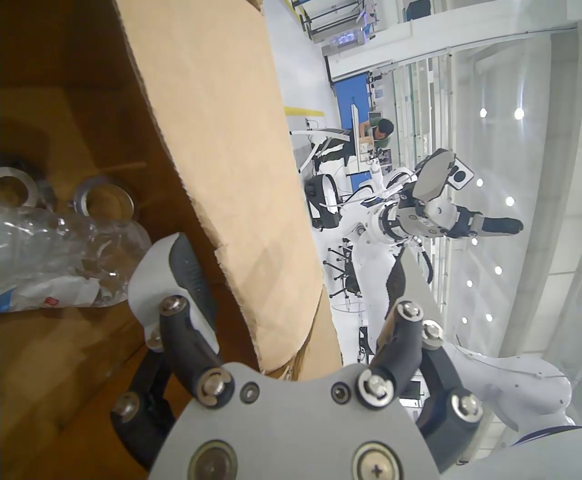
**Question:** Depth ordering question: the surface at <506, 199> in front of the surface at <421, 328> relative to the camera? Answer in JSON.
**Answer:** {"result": false}

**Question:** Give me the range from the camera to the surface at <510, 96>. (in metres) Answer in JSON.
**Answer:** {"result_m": 3.765}

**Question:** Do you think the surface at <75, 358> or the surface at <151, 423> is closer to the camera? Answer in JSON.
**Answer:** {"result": "surface at <151, 423>"}

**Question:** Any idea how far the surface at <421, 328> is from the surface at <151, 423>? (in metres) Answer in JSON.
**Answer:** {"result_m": 0.094}

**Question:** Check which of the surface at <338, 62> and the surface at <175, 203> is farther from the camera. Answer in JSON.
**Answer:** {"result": "surface at <338, 62>"}

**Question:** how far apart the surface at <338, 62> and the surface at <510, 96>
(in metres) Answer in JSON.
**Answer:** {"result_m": 3.489}

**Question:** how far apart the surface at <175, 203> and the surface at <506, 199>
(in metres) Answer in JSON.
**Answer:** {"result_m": 6.458}

